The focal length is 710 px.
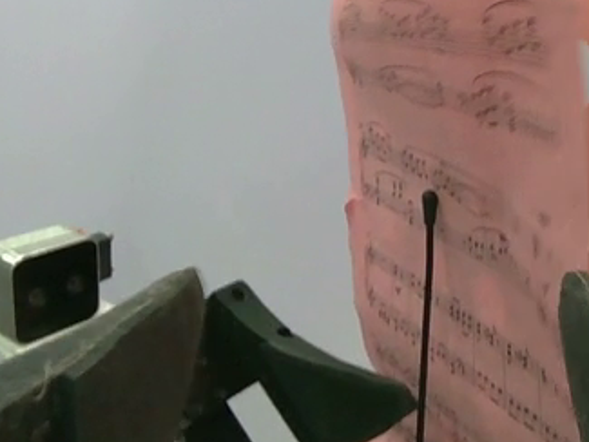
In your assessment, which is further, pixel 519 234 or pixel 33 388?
pixel 519 234

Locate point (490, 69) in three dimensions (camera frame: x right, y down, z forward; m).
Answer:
(0.060, -0.046, 0.210)

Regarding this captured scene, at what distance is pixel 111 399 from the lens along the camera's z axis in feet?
0.347

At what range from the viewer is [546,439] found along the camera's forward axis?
0.228 m

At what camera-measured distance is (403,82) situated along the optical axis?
264 millimetres

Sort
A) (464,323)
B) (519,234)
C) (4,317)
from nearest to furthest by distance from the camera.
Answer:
(519,234)
(464,323)
(4,317)

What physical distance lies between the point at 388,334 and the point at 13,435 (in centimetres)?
26.9

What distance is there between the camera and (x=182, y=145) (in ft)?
2.578

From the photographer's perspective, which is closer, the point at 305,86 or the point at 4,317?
the point at 4,317

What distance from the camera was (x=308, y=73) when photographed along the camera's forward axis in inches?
31.64

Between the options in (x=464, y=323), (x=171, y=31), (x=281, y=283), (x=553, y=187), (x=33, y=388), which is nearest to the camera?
(x=33, y=388)

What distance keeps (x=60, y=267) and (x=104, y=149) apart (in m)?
0.442

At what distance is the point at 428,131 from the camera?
25.8cm

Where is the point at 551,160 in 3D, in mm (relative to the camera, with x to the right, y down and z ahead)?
(73, -17, 194)

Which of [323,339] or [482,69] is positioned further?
[323,339]

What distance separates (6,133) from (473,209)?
576 mm

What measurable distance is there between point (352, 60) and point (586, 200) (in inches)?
5.65

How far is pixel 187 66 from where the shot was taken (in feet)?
2.478

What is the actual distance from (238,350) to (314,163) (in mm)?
526

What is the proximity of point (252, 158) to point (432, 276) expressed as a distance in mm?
560

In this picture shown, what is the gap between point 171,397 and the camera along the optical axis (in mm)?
130

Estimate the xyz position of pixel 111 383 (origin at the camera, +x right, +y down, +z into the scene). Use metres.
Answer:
(-0.025, 0.023, 0.106)

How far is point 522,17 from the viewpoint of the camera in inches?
7.42
